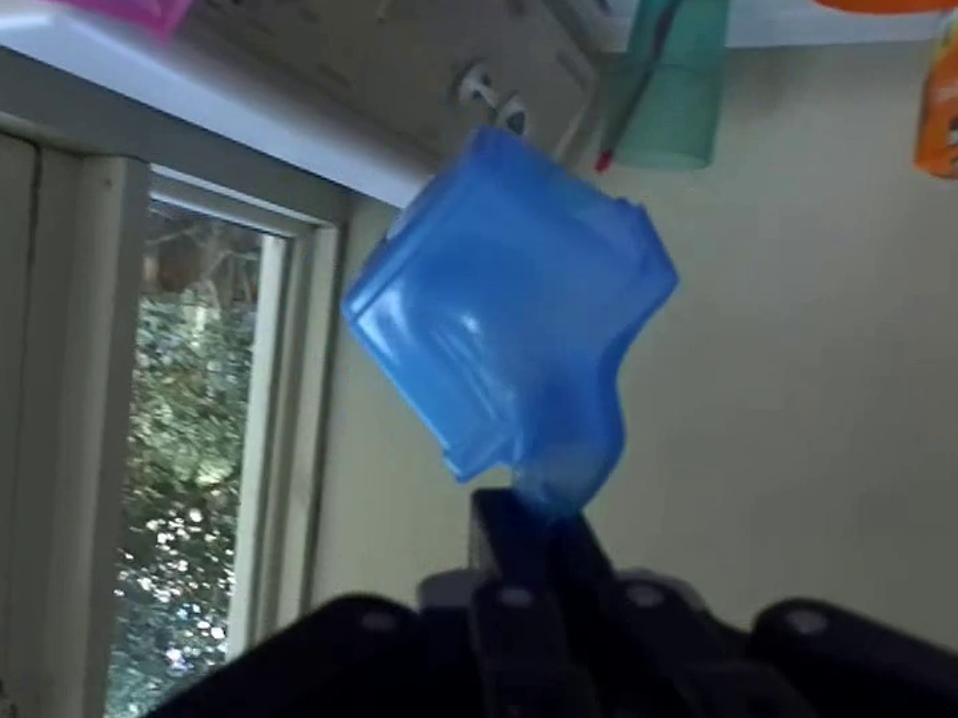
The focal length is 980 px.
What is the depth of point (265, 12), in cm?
54.0
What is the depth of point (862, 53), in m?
0.908
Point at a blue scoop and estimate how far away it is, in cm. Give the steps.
Position in the image: (506, 296)
Edges: (442, 448), (588, 187)
Apparent size = sqrt((588 - 442)**2 + (448 - 187)**2) = 299 px
Real size ~ 4.7 cm
Distance from the camera = focal length * real size / apparent size = 980 * 4.7 / 299 = 15.4 cm
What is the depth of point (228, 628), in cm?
121.1
